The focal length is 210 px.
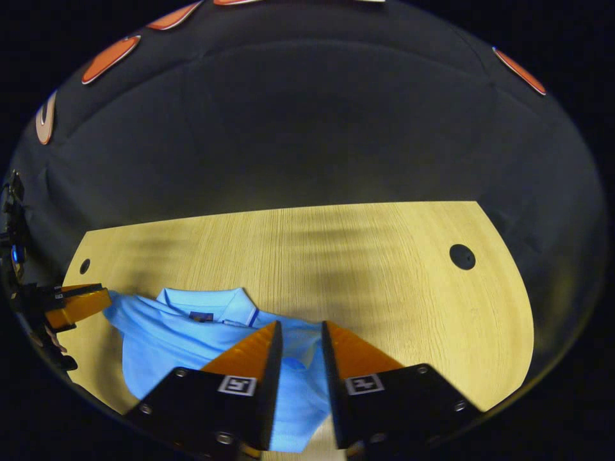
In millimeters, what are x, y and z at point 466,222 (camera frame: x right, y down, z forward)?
(305, -20, 306)

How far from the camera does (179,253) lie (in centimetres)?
30.1

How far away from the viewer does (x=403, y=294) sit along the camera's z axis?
0.231 meters

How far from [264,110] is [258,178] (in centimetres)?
12.0

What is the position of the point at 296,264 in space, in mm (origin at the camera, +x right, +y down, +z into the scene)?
(-14, 52, 277)

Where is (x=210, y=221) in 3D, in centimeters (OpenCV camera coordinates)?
(-18.0, -2.0, 35.1)

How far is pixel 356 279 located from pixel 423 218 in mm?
184

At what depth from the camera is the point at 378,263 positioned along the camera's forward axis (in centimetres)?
26.8

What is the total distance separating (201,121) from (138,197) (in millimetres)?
234

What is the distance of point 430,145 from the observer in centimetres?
21.2

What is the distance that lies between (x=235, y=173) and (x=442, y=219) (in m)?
0.357

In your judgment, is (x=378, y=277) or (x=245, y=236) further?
(x=245, y=236)

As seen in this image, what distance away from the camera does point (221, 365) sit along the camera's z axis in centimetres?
7.7

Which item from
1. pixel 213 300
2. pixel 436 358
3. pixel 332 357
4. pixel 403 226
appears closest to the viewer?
pixel 332 357

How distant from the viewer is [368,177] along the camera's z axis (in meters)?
0.278

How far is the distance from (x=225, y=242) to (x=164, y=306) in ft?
0.501

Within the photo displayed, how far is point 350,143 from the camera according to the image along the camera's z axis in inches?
8.72

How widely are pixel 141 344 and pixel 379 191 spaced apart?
45.4 cm

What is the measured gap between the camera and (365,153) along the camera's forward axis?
235 mm

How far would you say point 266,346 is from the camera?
0.105 meters

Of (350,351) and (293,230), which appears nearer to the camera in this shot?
(350,351)

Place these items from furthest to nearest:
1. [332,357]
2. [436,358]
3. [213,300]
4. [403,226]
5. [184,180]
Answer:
[403,226], [184,180], [213,300], [436,358], [332,357]

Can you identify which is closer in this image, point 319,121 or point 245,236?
point 319,121
